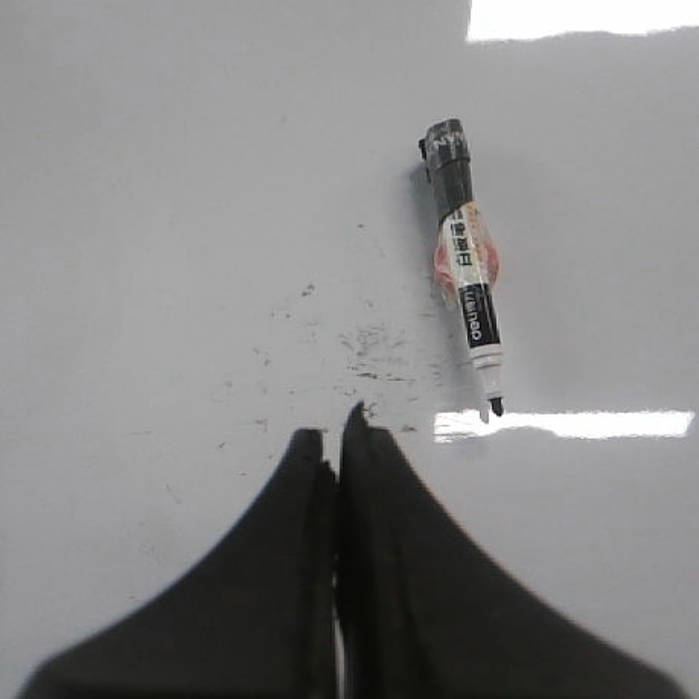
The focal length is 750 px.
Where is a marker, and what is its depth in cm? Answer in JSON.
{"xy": [468, 261], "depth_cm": 33.6}
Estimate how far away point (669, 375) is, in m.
0.347
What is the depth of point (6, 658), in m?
0.333
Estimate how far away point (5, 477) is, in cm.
35.1
